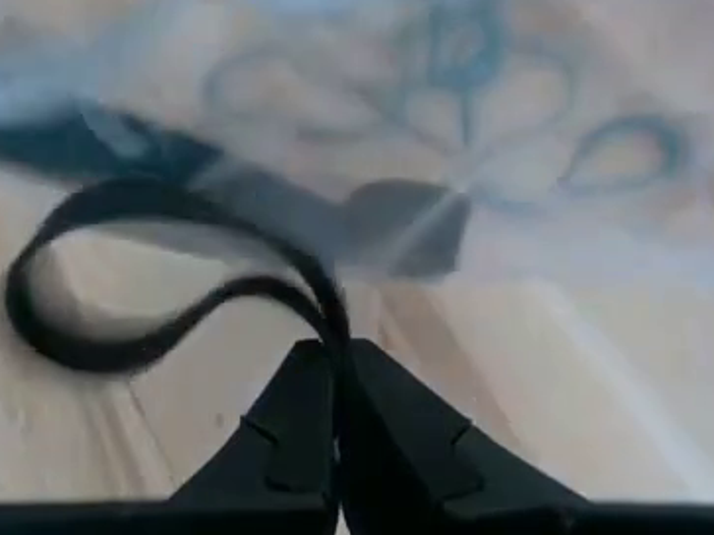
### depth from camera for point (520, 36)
Point (520, 36) sits about 255 millimetres away.

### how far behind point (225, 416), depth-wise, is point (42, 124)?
Roughly 46 millimetres farther from the camera.

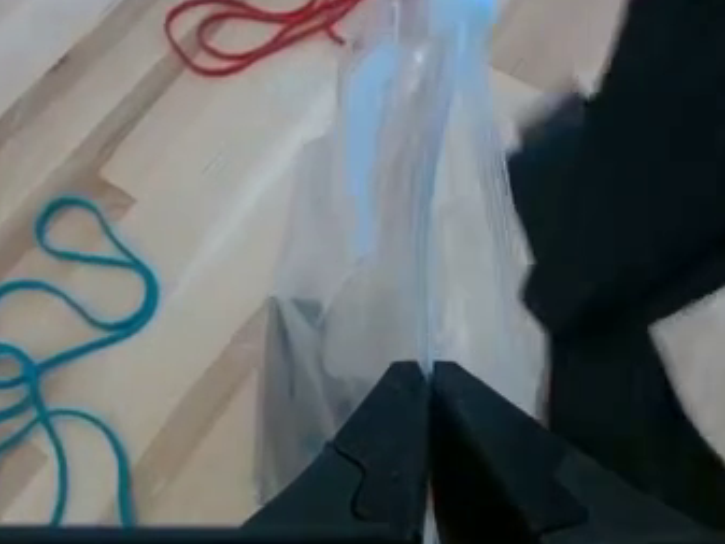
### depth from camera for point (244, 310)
Point (244, 310) sits about 269 millimetres away.

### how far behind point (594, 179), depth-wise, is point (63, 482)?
Roughly 130 millimetres farther from the camera.

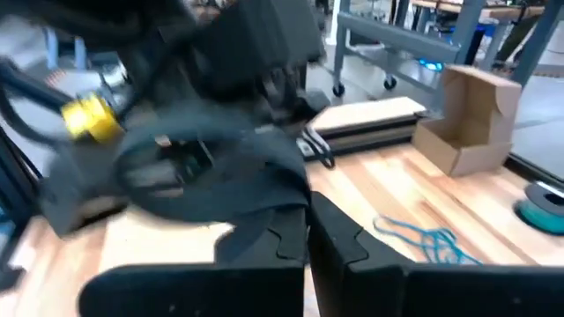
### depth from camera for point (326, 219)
Point (326, 219) sits about 80 millimetres away.

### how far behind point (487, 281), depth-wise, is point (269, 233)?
Roughly 35 millimetres farther from the camera.

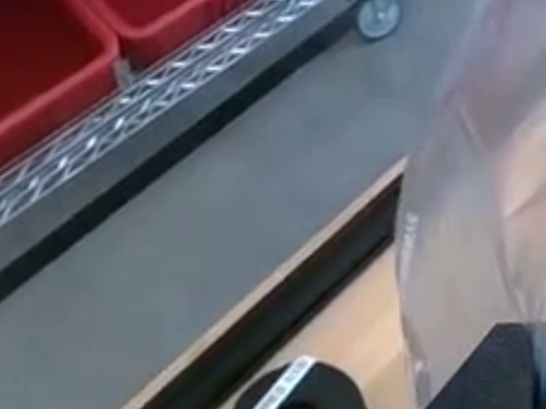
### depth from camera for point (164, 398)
Point (164, 398) sits about 415 millimetres away.

